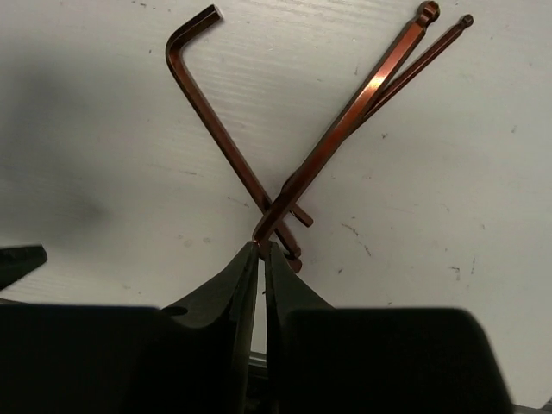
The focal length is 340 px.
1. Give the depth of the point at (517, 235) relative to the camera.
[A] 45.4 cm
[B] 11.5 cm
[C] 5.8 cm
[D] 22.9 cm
D
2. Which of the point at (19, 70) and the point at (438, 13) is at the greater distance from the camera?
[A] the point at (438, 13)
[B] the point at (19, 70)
B
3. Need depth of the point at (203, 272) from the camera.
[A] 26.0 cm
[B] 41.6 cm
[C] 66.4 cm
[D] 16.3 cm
A
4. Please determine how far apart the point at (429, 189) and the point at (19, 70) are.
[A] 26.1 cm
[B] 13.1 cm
A
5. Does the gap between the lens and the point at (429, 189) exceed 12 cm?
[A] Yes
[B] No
A
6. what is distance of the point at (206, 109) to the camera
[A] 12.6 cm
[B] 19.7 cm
B
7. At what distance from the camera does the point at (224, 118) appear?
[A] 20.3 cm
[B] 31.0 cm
A
